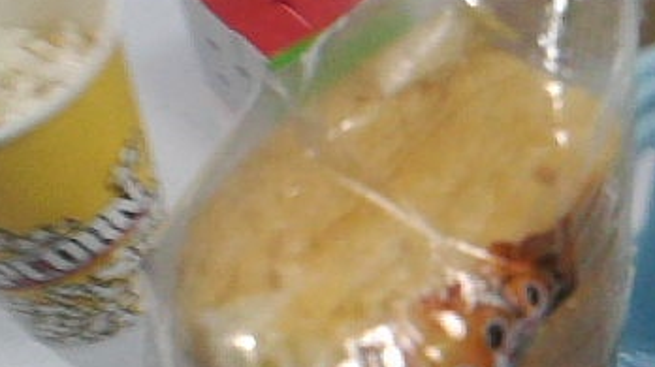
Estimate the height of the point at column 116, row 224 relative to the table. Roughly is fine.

Approximately 88 mm.

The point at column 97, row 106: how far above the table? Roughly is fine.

Approximately 159 mm.

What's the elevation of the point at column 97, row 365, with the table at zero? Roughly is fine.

Approximately 0 mm.

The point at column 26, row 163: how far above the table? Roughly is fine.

Approximately 157 mm.

